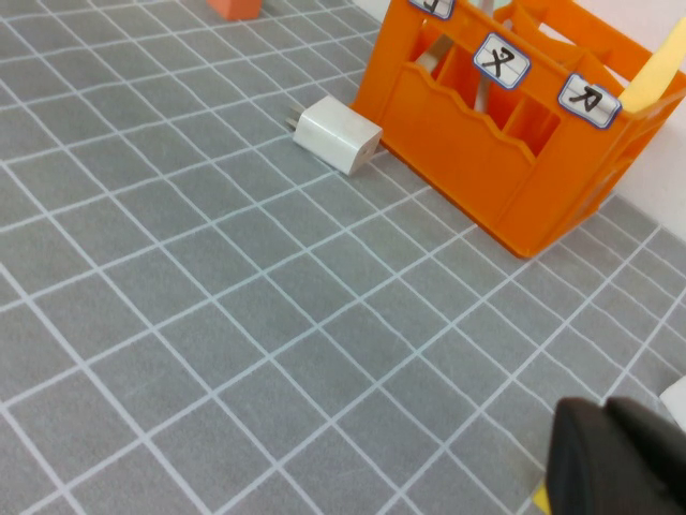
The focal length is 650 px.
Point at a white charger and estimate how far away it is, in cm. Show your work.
Pixel: (332, 131)
Endpoints: (302, 112), (370, 156)
Apparent size = sqrt((370 - 302)^2 + (156 - 112)^2) = 81 px
True size ≈ 6.0 cm
Distance from the camera = focal length * true size / apparent size = 650 * 6.0 / 81 = 48.1 cm
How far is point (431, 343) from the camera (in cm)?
39.3
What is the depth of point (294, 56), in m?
0.578
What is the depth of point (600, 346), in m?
0.446
